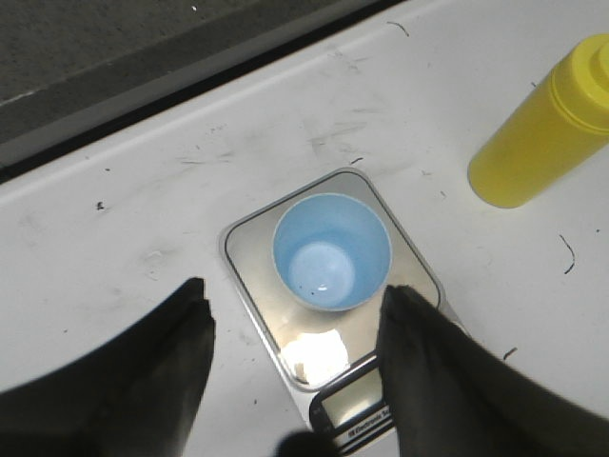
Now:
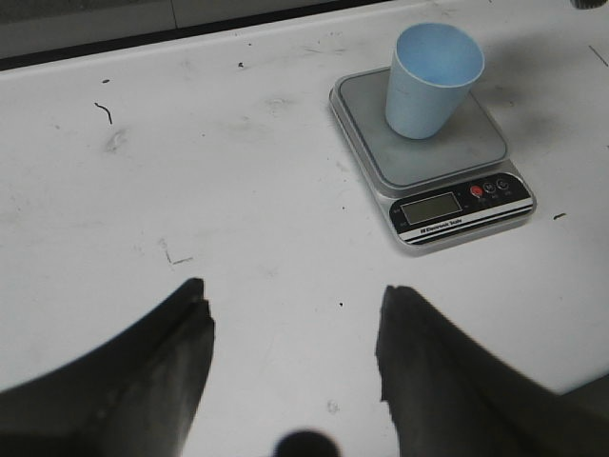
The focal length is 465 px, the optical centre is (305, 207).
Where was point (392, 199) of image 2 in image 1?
[309, 395]
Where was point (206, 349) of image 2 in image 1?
on the gripper
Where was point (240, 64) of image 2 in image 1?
[99, 204]
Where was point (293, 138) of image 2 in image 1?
hidden
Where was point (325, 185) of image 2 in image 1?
[229, 372]
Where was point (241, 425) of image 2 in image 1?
out of view
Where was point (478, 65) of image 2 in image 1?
[384, 258]
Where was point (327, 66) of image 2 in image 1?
[213, 183]
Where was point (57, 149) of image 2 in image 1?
out of view
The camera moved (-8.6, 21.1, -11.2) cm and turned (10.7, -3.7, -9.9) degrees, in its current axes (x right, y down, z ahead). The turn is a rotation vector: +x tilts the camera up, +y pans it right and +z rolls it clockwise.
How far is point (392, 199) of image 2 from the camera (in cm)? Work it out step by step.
Match in image 1: (309, 395)
Lens distortion: small
Corrected for the turn = (309, 395) rotated by (-10.7, 3.7, 9.9) degrees = (297, 506)
Shift in y = 506 - 199 = 307 px
Pixels from centre = 506 - 207 = 299 px
Depth = (focal length * move down - pixels from centre * move ahead) / shift = (465 * 21.1 - 299 * (-11.2)) / 307 = (9811.5 - (-3348.8)) / 307 = 13160.3 / 307 = 42.9 cm
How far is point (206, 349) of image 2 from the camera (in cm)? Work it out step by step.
Match in image 1: it moves with the camera, so can't triangulate
Depth by eye ≈ 11.3 cm
